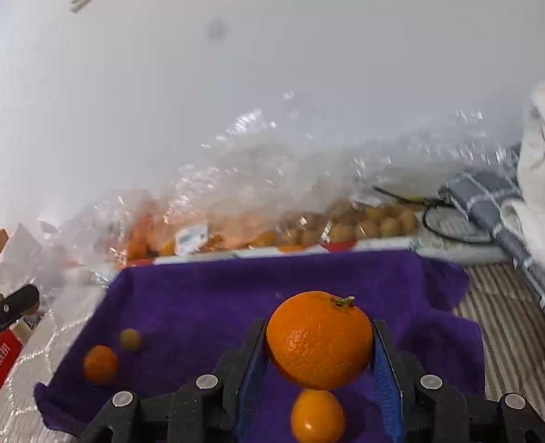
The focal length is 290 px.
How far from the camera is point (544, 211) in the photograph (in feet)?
0.491

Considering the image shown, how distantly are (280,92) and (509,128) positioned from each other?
1.009ft

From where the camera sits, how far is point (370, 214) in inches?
11.94

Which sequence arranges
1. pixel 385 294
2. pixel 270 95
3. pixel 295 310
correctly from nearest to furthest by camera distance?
pixel 295 310 < pixel 385 294 < pixel 270 95

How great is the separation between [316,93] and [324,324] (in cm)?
32.0

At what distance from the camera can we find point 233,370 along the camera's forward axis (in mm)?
80

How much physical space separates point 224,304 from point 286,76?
0.284 m

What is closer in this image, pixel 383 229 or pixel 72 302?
pixel 383 229

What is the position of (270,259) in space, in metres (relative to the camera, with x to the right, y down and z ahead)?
(-0.002, 0.035, 0.268)

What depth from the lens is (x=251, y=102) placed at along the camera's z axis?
0.366 m

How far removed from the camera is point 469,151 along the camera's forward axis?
0.653 feet

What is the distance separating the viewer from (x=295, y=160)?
32.9 cm

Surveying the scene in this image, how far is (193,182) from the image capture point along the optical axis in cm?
37.4

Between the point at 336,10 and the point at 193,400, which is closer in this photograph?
the point at 193,400

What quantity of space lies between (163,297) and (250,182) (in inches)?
6.71

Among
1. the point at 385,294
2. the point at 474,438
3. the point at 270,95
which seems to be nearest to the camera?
the point at 474,438

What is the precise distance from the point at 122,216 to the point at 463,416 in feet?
1.484

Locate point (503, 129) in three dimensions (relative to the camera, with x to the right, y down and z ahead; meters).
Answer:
(0.287, -0.131, 0.270)

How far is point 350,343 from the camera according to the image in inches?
3.55

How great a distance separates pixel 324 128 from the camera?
1.049 ft

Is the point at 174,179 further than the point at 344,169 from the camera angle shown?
Yes

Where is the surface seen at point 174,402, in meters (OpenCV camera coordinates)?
(-0.029, 0.047, 0.064)

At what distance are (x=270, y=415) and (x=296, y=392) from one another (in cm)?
2.4
